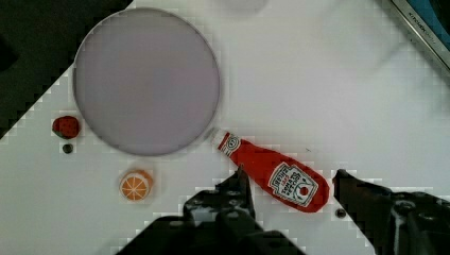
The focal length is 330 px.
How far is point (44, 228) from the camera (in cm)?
54.6
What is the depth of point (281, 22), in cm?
56.5
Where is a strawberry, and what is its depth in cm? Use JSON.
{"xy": [66, 126], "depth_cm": 54.4}
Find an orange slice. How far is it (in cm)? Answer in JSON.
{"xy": [135, 185], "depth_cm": 53.5}
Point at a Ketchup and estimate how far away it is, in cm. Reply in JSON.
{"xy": [273, 172], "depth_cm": 51.4}
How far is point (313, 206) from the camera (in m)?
0.507
